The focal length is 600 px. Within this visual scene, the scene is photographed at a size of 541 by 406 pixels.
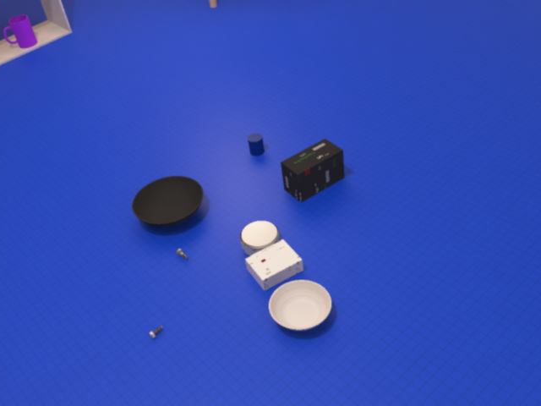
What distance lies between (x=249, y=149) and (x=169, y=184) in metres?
0.235

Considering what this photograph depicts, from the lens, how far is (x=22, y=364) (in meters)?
1.146

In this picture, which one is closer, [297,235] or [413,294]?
[413,294]

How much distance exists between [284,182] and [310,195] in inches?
2.76

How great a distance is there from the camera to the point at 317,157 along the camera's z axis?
1.388 metres

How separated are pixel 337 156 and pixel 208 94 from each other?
0.594 meters

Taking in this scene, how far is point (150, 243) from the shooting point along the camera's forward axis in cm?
136.2

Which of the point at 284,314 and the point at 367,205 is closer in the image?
the point at 284,314

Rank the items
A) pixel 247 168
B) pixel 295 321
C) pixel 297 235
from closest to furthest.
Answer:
pixel 295 321 → pixel 297 235 → pixel 247 168

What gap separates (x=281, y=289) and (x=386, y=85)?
821mm

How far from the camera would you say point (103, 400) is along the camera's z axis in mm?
1068

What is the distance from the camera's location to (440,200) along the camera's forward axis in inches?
53.49

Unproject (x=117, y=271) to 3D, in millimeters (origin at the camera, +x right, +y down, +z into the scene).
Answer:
(-336, 149, 1308)

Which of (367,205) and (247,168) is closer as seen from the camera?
(367,205)

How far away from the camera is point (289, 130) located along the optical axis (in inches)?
64.24

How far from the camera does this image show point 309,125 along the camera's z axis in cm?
163.8

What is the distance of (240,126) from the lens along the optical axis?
1676 mm

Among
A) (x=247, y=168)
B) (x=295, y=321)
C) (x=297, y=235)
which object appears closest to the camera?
(x=295, y=321)

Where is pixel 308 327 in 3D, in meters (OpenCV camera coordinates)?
(0.070, 0.226, 1.098)

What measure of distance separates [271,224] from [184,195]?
0.266m

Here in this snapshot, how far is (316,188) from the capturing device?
4.632 feet

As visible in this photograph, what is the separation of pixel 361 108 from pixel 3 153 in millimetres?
1032

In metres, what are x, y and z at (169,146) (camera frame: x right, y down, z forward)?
(-0.277, -0.154, 1.643)
